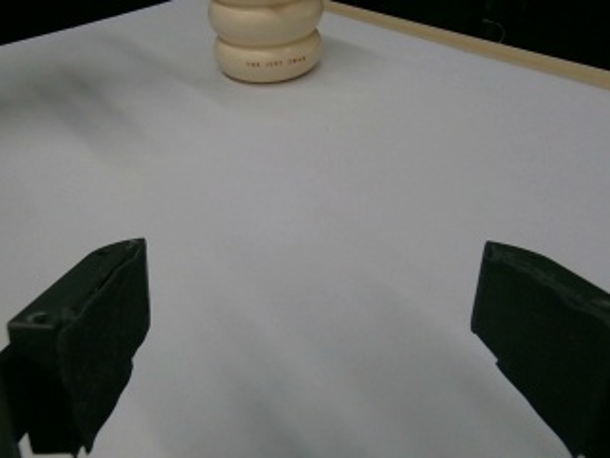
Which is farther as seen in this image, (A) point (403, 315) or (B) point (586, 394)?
(A) point (403, 315)

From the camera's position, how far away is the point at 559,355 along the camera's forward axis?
0.252 ft

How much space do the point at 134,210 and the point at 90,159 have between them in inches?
3.04

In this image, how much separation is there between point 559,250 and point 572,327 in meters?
0.17

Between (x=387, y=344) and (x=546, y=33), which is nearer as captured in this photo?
(x=387, y=344)

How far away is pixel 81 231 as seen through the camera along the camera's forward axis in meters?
0.24

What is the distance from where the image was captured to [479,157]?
0.945 ft

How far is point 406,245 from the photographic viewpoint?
229 mm

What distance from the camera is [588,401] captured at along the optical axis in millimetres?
72

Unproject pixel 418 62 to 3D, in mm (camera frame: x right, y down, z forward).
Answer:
(106, -158, 401)

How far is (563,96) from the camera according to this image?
0.35m

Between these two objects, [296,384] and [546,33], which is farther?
[546,33]

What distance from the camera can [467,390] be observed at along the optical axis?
171 millimetres

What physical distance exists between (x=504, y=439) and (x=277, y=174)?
0.19 metres

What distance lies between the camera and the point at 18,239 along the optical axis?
234 millimetres

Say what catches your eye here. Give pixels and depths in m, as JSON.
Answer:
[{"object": "holder", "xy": [267, 37], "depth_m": 0.344}]

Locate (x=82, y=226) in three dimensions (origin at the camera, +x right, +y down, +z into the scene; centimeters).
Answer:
(-13.5, -0.2, 24.2)

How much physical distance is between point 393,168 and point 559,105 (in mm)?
160
